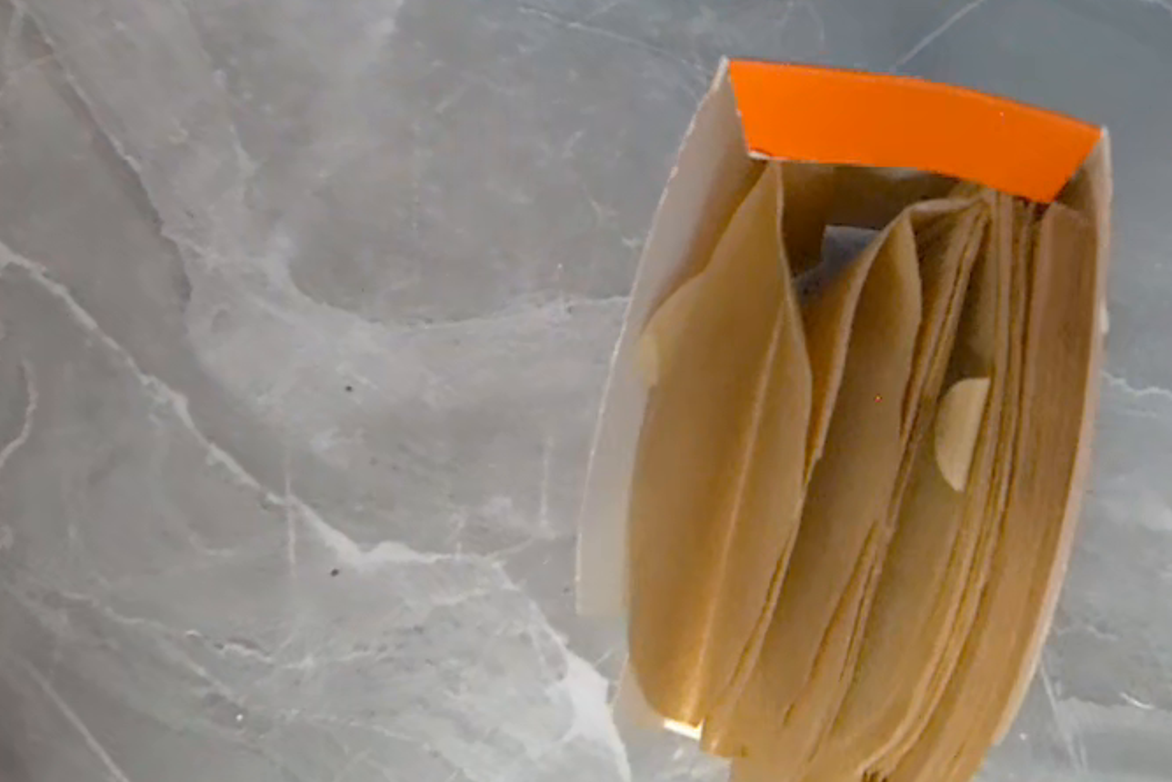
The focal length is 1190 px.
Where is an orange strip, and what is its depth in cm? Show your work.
Position in the image: (867, 120)
Edge pixels: (736, 101), (1085, 158)
Apparent size = √((1085 - 736)² + (158 - 101)²) = 354 px
Physical size ≈ 4.9 cm
Distance from the camera = focal length × physical size / apparent size = 1190 × 4.9 / 354 = 16.5 cm
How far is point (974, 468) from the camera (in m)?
0.177
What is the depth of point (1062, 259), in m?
0.164
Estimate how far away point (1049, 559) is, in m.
0.169
